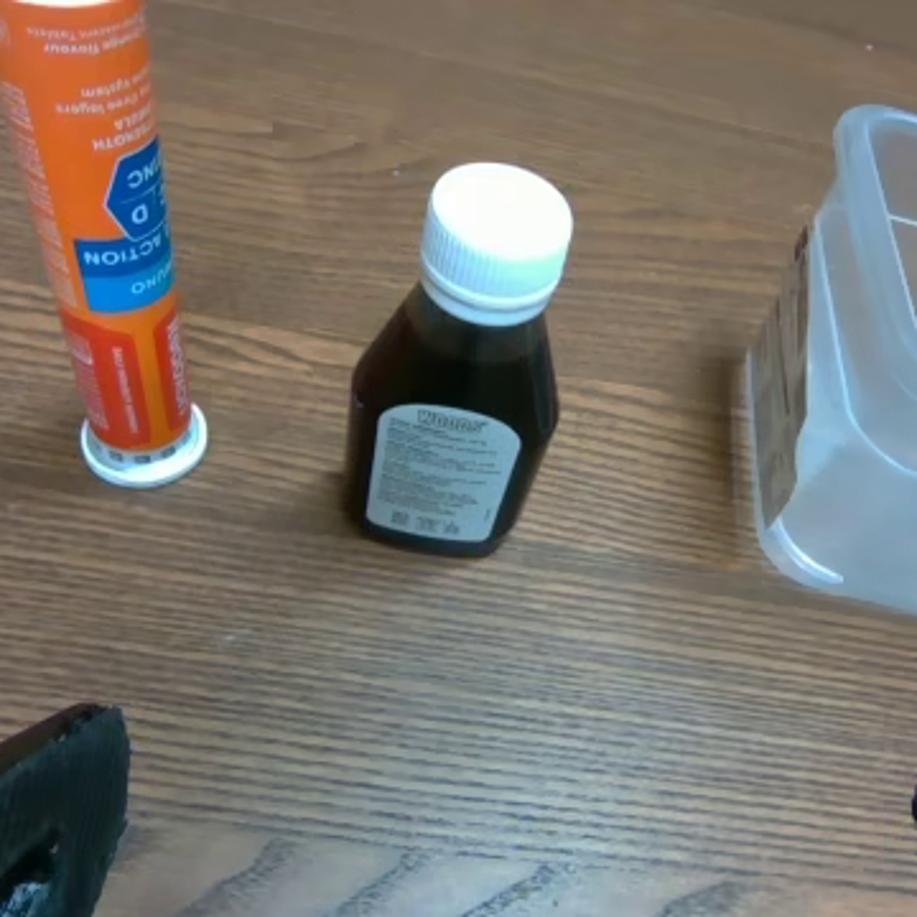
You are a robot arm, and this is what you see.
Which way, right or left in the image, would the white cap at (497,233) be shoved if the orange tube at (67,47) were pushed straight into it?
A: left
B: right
B: right
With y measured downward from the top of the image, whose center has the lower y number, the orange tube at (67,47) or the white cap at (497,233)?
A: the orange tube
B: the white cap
A: the orange tube
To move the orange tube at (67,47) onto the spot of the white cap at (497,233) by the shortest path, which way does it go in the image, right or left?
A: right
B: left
A: right
